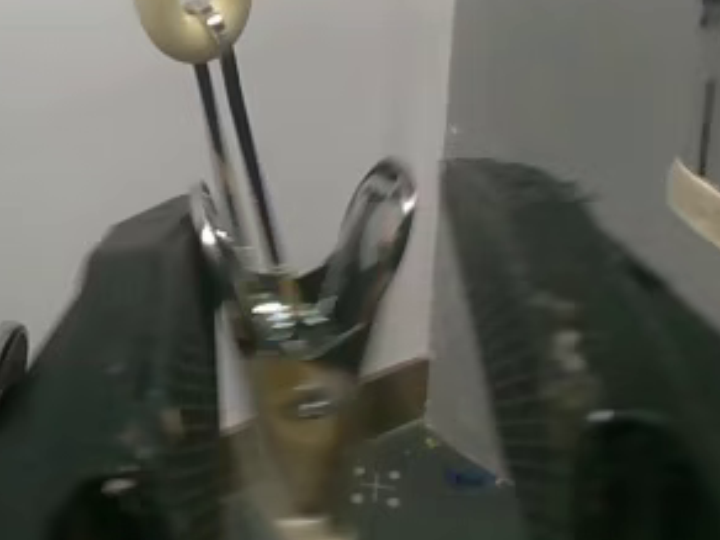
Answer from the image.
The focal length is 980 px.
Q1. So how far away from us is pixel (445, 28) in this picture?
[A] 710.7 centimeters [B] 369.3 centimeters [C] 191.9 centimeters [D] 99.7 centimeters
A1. D

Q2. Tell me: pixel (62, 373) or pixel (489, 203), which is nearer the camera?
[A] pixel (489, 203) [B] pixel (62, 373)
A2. B

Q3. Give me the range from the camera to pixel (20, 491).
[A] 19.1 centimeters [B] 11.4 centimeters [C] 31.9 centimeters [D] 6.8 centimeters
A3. D

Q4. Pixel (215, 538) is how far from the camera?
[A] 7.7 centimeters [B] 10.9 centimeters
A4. A

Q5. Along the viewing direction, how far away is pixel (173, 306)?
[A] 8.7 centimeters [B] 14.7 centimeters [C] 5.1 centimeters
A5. A

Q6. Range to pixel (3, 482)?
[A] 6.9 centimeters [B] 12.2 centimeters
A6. A

